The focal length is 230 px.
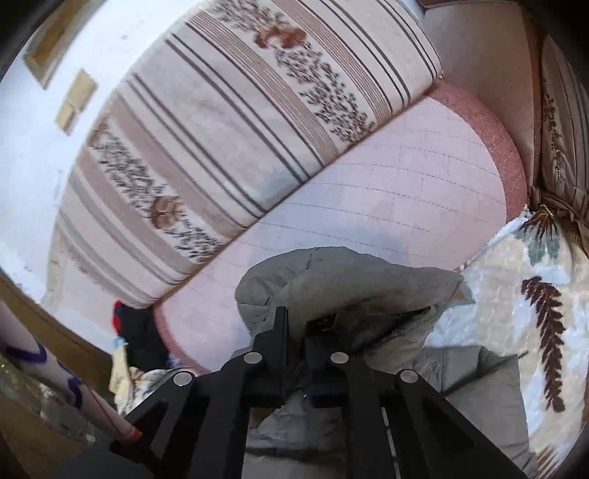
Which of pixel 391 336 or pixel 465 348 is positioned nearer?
pixel 391 336

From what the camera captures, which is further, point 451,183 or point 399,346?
point 451,183

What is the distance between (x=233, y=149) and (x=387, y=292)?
0.804 ft

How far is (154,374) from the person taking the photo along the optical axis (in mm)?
485

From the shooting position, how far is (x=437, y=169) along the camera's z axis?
23.2 cm

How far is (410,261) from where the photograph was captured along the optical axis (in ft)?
0.869

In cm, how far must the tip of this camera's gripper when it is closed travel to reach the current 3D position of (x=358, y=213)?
18.5

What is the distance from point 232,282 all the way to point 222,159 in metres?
0.178

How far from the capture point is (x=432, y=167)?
0.234m

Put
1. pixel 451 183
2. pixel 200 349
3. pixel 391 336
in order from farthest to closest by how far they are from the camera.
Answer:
pixel 200 349 > pixel 451 183 > pixel 391 336

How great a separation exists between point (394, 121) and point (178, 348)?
56.7 centimetres

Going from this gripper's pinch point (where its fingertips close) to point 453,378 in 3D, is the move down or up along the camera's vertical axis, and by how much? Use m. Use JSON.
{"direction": "down", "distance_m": 0.104}

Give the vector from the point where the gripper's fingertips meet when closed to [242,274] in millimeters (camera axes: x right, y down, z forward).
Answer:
(-73, -7, 196)

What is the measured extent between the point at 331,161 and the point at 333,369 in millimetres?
275

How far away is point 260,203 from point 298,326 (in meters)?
0.223

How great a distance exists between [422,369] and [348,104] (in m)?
0.339

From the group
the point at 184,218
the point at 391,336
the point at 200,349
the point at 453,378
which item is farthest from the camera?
the point at 200,349

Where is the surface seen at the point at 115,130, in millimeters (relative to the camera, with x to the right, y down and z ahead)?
(-262, -184, 223)

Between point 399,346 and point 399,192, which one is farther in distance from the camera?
point 399,192

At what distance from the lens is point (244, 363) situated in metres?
0.074

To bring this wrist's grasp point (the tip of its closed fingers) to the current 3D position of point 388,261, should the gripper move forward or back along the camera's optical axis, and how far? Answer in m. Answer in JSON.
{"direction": "forward", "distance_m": 0.139}

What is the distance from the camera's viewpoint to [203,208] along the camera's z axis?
0.293m

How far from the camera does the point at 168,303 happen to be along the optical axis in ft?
1.300

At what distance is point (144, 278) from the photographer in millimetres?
341

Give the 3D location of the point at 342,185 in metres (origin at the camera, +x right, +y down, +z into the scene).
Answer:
(0.066, -0.089, 0.278)

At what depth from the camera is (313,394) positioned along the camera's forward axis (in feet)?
0.214

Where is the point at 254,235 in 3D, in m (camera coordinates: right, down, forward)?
(-0.053, -0.027, 0.321)
